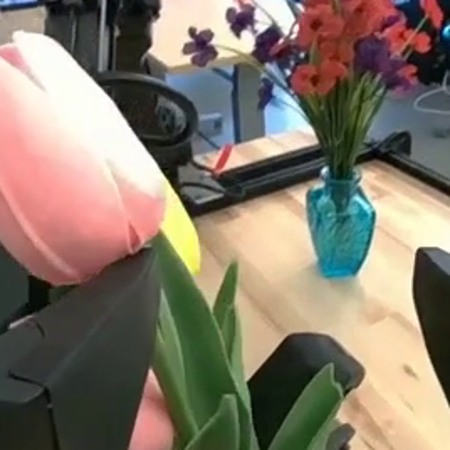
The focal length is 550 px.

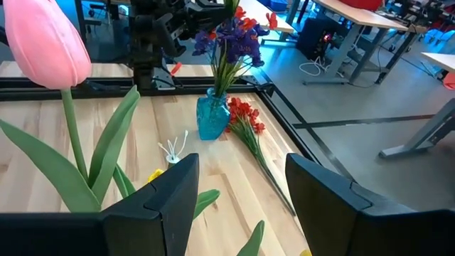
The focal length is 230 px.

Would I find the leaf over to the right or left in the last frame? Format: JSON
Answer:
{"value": "left"}
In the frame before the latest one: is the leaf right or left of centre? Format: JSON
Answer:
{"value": "right"}
